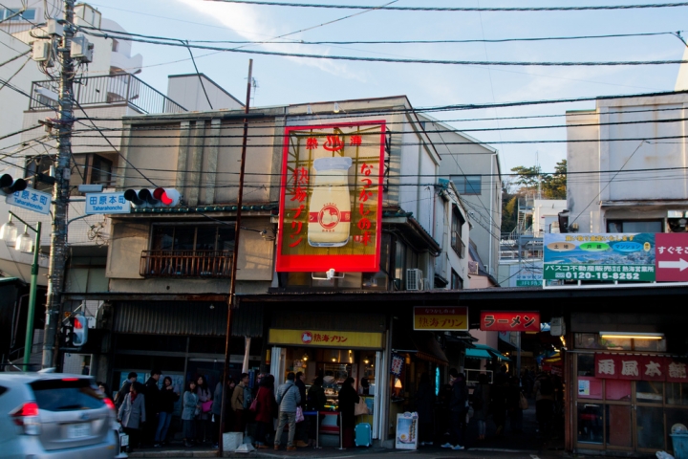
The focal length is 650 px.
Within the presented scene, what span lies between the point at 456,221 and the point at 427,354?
9.20m

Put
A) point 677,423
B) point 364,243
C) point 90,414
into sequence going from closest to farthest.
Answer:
point 90,414 → point 677,423 → point 364,243

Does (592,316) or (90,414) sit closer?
(90,414)

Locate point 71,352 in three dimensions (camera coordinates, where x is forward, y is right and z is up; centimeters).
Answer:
(2008, -849, -382)

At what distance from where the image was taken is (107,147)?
2225 cm

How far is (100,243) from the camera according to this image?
70.8 feet

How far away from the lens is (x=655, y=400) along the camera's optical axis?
14875 millimetres

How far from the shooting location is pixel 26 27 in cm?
3722

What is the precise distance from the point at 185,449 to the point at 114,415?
699 cm

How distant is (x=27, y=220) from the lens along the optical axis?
23516 millimetres

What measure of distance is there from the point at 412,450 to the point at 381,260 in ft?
17.0

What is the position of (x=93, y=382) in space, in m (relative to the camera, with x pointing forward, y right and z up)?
(9.62, -3.74, -2.29)

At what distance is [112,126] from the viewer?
2269 cm

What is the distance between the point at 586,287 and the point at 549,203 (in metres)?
33.8

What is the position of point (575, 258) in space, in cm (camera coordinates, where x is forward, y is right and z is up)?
(1474, 529, -67)

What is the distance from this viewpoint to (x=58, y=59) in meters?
15.4

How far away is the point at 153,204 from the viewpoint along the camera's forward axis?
569 inches

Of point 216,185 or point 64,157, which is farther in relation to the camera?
point 216,185

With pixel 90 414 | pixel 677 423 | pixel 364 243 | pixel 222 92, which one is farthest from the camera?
pixel 222 92

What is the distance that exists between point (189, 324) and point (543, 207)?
32899 millimetres

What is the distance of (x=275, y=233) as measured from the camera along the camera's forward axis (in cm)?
1920

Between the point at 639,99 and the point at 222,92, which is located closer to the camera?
the point at 639,99

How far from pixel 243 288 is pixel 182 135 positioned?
5625 mm
